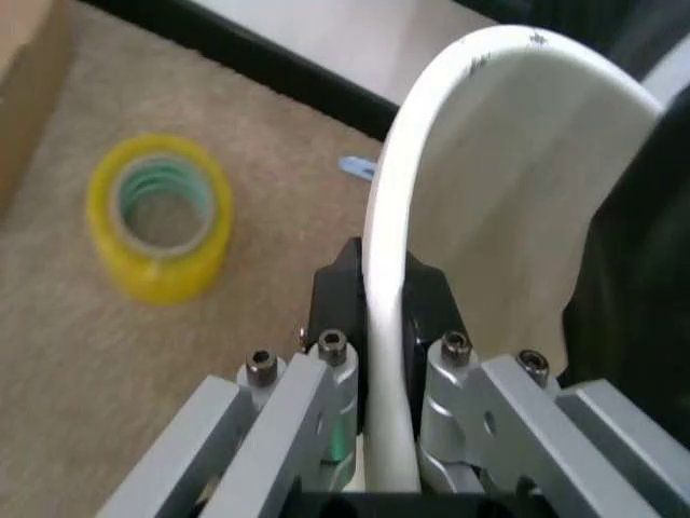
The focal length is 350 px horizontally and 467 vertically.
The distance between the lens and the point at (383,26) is 43.4 centimetres.
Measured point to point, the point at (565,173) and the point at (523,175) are 2.4 centimetres apart.
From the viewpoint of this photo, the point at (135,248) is 31.6 centimetres away.
